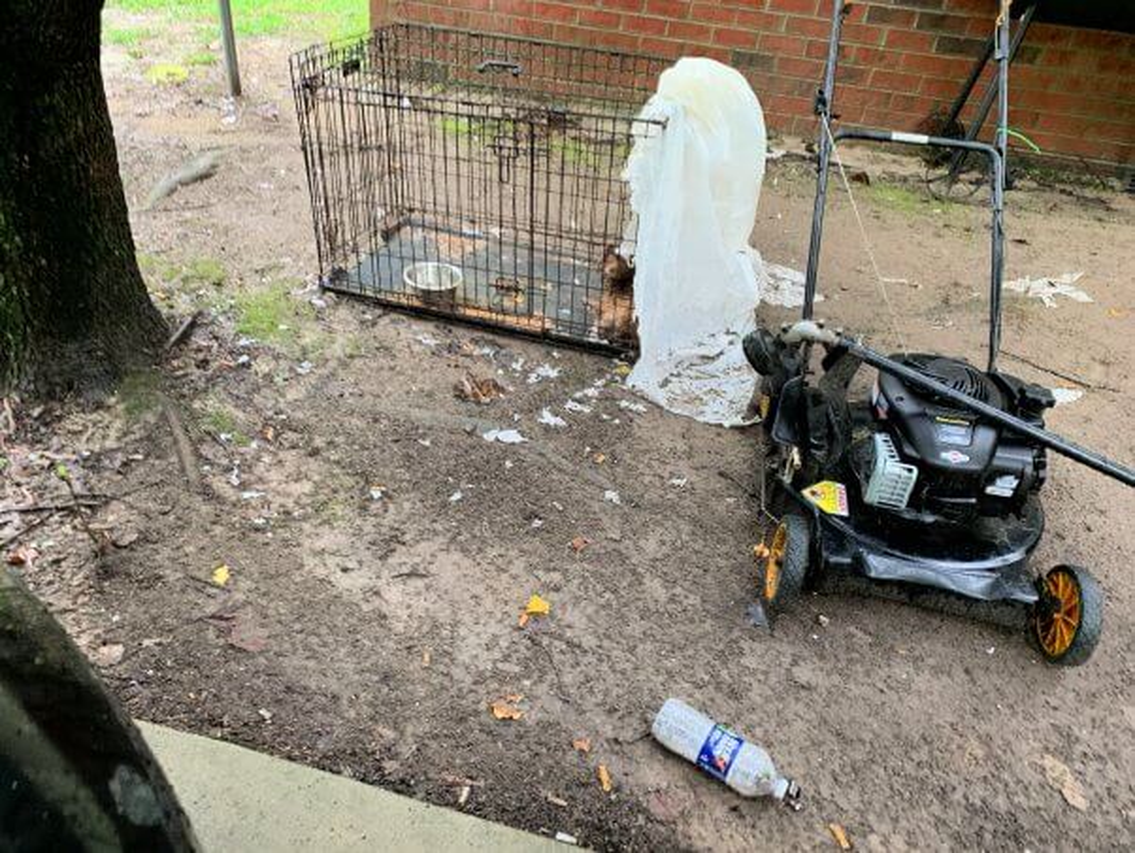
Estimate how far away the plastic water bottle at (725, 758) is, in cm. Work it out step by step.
Edge pixels: (655, 712), (797, 800)
Physical size ≈ 42.5 cm
Apparent size = sqrt((797 - 655)^2 + (800 - 712)^2) = 167 px
Focal length ≈ 870 px
Distance = focal length * physical size / apparent size = 870 * 42.5 / 167 = 221.4 cm
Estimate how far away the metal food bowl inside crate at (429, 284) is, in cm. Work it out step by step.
Edge pixels: (402, 278), (463, 278)
Physical size ≈ 29.0 cm
Apparent size = 463 - 402 = 61 px
Distance = focal length * physical size / apparent size = 870 * 29.0 / 61 = 413.6 cm
